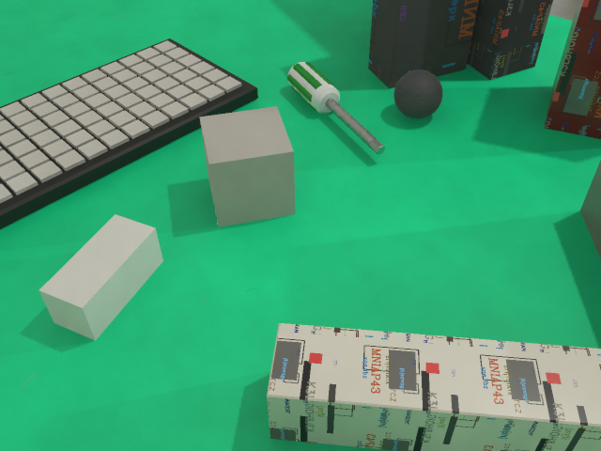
Q1. From the camera, how far is the block @ column 102, row 276, in meters? Format: JSON
A1. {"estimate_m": 0.354}

Q2. Compute the depth of the surface at column 379, row 72 in camera coordinates. [meters] Format: JSON
A2. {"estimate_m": 0.560}

Q3. Estimate how far from the lens the screwdriver @ column 327, row 100 is. [meters] Format: JSON
A3. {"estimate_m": 0.512}

Q4. I'm trying to figure out if the ball @ column 418, row 94 or the cube @ column 249, row 165 is closer to the camera. Which? Format: JSON
A4. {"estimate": "cube"}

Q5. Distance from the screwdriver @ column 327, row 100 to the surface at column 513, row 55, in meters? Format: JSON
A5. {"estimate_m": 0.182}

Q6. Depth reading at the surface at column 547, row 380, in meters? Format: JSON
A6. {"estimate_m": 0.288}

